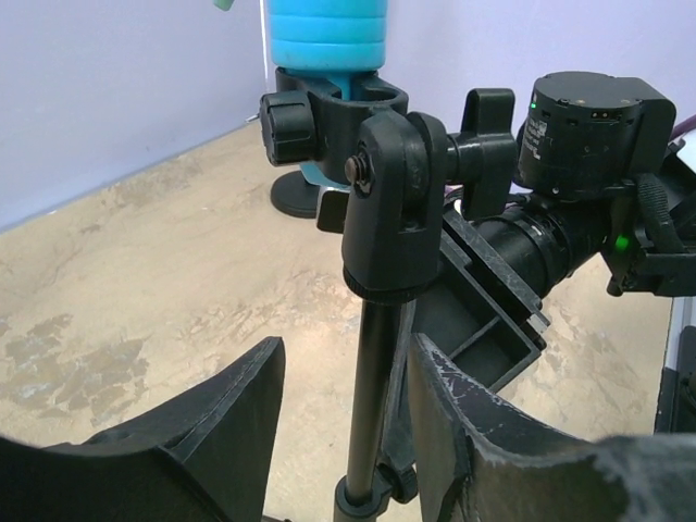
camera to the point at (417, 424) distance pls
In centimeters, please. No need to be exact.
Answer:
approximately 12 centimeters
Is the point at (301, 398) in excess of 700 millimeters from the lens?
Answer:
no
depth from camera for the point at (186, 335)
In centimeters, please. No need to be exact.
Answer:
approximately 45 centimeters
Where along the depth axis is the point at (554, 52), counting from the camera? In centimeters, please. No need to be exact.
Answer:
approximately 58 centimeters
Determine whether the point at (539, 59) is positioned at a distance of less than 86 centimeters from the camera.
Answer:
yes
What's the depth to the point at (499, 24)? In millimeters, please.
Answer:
approximately 607 millimeters
